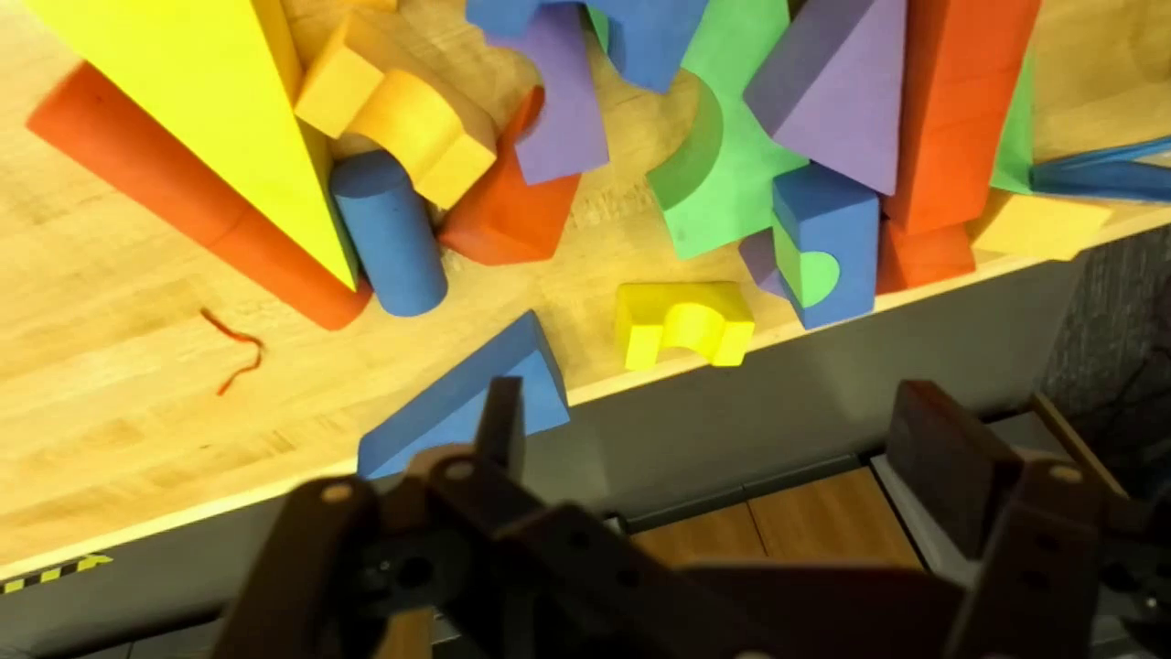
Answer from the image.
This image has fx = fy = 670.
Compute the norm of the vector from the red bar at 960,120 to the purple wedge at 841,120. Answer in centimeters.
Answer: around 5.1 cm
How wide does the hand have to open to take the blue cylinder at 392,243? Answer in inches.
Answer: around 1.4 in
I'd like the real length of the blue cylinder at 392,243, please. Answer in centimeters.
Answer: around 8.0 cm
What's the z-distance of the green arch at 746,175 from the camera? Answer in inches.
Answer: around 12.5 in
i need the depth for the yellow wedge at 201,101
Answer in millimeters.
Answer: around 251 mm
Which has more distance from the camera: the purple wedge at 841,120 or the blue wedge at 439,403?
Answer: the blue wedge
